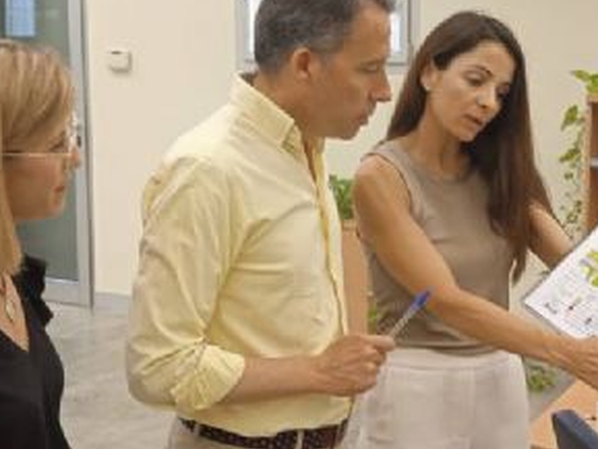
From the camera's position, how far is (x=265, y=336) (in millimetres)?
1517

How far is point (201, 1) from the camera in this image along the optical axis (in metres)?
5.10

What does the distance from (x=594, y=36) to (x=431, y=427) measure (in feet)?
8.75

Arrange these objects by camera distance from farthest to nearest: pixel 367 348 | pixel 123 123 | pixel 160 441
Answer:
1. pixel 123 123
2. pixel 160 441
3. pixel 367 348

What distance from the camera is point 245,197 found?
145 cm

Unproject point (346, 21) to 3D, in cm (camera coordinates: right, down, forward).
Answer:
(6, -27, 147)

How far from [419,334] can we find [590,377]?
1.15ft

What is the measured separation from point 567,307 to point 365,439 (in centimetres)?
50

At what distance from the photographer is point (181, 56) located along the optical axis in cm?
522

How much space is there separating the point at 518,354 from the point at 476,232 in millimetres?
235

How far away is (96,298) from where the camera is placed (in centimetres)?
573

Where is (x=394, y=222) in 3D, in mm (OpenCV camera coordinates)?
(167, -4, 1925)

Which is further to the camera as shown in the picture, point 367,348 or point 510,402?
point 510,402

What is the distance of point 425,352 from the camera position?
201 cm

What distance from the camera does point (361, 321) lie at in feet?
14.4

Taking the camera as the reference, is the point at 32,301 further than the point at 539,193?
No

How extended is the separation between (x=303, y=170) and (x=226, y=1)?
3.61 m

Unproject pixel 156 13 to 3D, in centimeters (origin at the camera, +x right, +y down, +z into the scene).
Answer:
(-68, -100, 524)

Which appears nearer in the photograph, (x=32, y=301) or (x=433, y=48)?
(x=32, y=301)

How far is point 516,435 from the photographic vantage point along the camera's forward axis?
2.02m

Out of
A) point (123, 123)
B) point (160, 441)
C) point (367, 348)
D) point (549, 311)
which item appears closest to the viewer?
point (367, 348)

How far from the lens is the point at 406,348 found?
2028 mm

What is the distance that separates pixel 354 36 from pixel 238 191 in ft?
0.86
